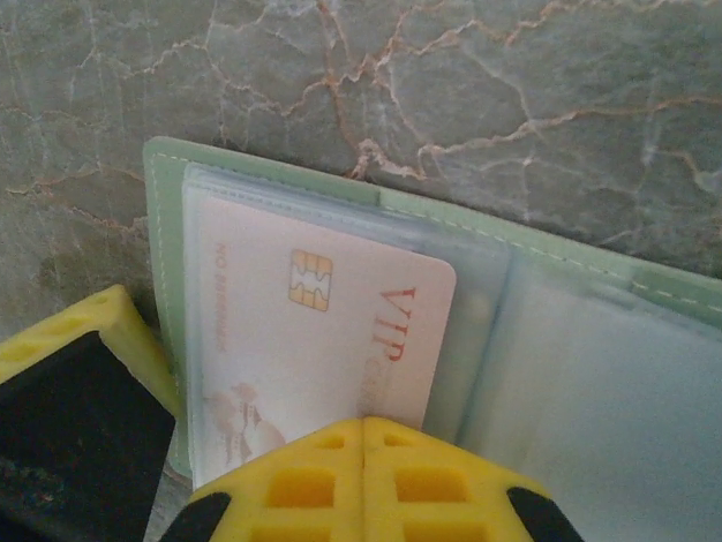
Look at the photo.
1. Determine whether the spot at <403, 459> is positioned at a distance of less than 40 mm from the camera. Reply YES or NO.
NO.
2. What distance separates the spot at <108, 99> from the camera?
Roughly 119 mm.
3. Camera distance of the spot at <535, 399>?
Roughly 82 mm.
